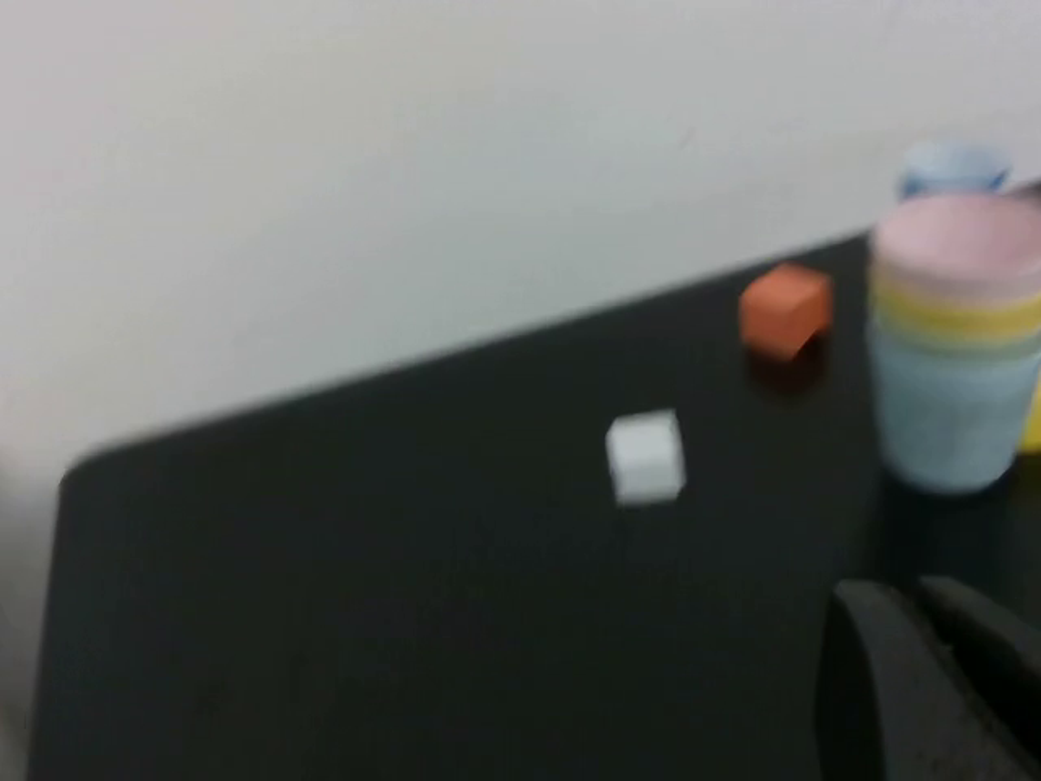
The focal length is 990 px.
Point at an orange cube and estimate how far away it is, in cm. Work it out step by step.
Location: (786, 308)
Endpoints: (739, 311), (831, 311)
Span in the image = 831 - 739 = 92 px
Actual span ≈ 5.8 cm
Depth = focal length × actual span / span in the image = 990 × 5.8 / 92 = 62.4 cm
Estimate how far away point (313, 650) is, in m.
0.473
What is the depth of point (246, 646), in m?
0.481
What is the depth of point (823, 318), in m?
0.633
